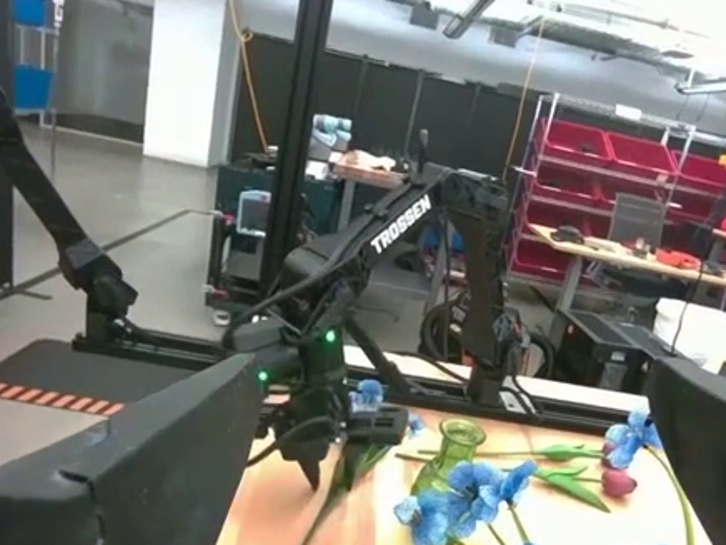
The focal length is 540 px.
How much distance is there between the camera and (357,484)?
2.121 ft

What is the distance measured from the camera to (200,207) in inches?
200.22

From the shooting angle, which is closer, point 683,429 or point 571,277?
point 683,429

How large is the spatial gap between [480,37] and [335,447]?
193.82 inches

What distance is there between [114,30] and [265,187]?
360.3cm

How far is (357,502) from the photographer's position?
2.016 feet

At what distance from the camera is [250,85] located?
189.51 inches

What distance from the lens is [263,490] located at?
0.610 metres

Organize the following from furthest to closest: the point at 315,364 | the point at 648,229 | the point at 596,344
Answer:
the point at 648,229 > the point at 596,344 > the point at 315,364

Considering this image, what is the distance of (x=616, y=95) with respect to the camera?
190.60 inches

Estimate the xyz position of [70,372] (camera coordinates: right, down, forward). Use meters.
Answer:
(-1.199, 0.413, 2.293)

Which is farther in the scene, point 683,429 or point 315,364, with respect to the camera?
point 315,364

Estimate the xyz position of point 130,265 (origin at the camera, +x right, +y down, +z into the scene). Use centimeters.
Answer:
(-148.0, -4.1, 356.0)

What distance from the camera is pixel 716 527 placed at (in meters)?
0.081

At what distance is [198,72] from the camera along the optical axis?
17.841 ft

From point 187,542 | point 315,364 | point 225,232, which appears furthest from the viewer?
point 225,232

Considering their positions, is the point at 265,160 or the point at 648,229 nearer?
the point at 265,160

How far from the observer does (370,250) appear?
22.77 inches

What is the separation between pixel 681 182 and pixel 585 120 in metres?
0.930

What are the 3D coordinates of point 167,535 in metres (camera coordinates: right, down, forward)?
(-0.027, 0.037, 0.076)

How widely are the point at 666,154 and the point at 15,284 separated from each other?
461.0 cm

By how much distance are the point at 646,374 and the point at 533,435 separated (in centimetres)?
181.3

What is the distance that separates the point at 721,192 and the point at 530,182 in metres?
1.616
